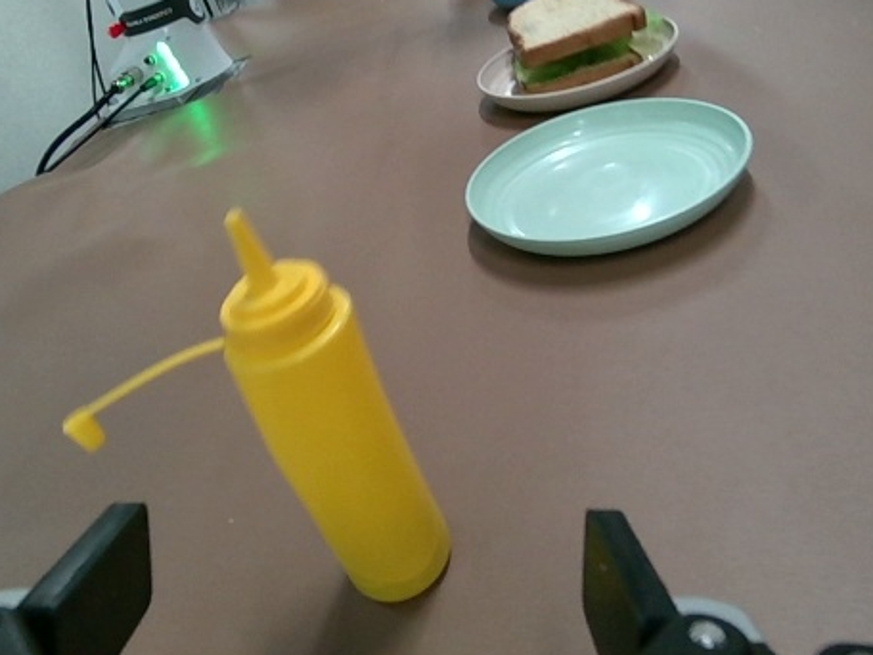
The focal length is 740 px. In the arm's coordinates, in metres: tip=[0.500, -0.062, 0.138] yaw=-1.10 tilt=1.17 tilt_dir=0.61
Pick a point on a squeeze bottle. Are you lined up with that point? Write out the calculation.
Squeeze bottle: at (299, 364)
Spot straight below the gripper: below the image
Gap right in the image ≈ -0.030 m
Gap up in the image ≈ 0.071 m
Image right, in the arm's axes = (cos(yaw), sin(yaw)) = (cos(-1.10), sin(-1.10)) = (0.454, -0.891)
Image up, in the arm's axes = (-sin(yaw), cos(yaw)) = (0.891, 0.454)
Move = gap right × image right + gap up × image up = -0.030 × (0.454, -0.891) + 0.071 × (0.891, 0.454) = (0.050, 0.059) m
Goal = tip + move = (0.500, -0.062) + (0.050, 0.059) = (0.550, -0.003) m
Length of the move = √(0.050² + 0.059²) = 0.077 m
Lined up (within 0.02 m)? 0.077 ≥ 0.02, so no
